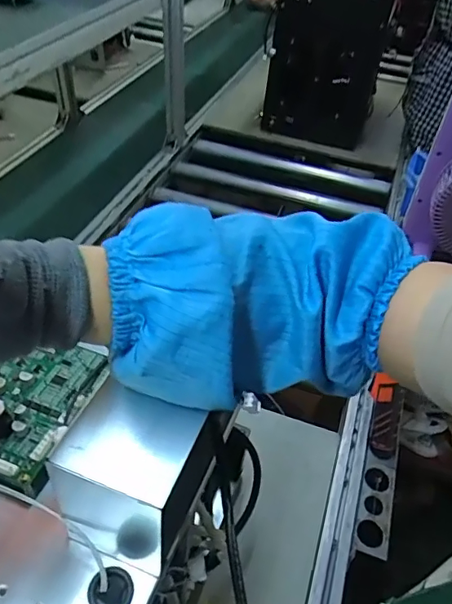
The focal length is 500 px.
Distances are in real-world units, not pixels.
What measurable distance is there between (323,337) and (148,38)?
6.054 ft

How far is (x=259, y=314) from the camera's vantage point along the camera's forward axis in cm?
29.2

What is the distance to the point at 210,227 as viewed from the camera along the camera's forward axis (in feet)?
0.909

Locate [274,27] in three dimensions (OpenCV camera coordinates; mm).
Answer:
(125, -706, 1325)

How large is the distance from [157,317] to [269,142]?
4.377ft

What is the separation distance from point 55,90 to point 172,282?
4.742 ft

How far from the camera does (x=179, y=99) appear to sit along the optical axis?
4.517ft

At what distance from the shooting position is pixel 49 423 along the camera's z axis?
0.384m

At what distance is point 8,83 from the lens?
80.3 cm

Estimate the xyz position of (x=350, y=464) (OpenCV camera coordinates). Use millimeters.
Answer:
(194, 253, 764)

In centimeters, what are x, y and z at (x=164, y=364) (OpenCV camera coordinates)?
(-3.2, 3.3, 26.1)

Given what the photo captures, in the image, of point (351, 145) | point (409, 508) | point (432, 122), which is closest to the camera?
point (409, 508)

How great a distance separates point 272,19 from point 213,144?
0.342 meters

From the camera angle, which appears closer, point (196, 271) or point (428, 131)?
point (196, 271)

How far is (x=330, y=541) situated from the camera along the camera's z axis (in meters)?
0.677

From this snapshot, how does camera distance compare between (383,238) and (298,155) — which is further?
(298,155)

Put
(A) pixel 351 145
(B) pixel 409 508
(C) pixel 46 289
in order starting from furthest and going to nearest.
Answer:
(A) pixel 351 145 → (B) pixel 409 508 → (C) pixel 46 289

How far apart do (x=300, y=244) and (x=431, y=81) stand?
1.335m

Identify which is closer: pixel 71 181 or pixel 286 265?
pixel 286 265

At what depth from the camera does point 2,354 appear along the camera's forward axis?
9.75 inches

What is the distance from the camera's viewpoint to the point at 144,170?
1.287m

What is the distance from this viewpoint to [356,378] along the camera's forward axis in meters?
0.326

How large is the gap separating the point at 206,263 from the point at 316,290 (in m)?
0.069
